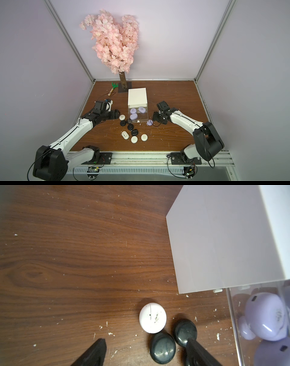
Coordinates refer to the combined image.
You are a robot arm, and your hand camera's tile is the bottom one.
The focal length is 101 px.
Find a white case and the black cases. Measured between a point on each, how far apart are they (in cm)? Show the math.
White case: pixel (152, 317), depth ~ 17.3 cm
Black cases: pixel (162, 348), depth ~ 16.9 cm
Difference in the image plane ~ 4.9 cm
Depth difference = 17.3 - 16.9 = 0.4 cm
Straight-line distance = sqrt(difference in the image plane**2 + depth difference**2) = sqrt(4.9**2 + 0.4**2) = 4.9 cm
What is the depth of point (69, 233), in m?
0.176
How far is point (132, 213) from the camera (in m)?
0.213
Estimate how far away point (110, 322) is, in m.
0.174
